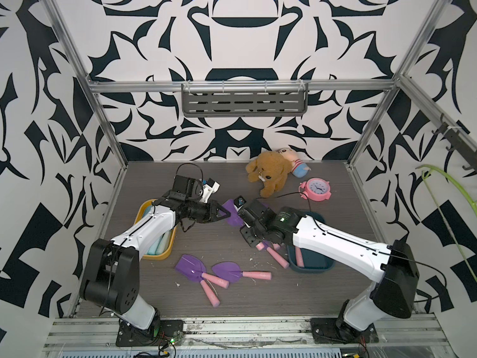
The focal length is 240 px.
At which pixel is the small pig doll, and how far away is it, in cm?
(300, 169), 111.9 cm
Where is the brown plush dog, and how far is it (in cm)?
(271, 169), 97.0 cm
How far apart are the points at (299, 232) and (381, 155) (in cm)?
77.3
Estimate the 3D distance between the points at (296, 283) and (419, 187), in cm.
55.2
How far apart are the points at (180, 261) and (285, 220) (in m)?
0.492
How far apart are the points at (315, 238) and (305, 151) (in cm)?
81.6
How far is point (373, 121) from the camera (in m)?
1.072
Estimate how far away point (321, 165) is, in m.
1.271
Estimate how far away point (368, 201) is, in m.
1.146
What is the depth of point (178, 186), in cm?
72.2
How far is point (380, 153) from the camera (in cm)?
106.3
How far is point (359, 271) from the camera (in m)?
0.485
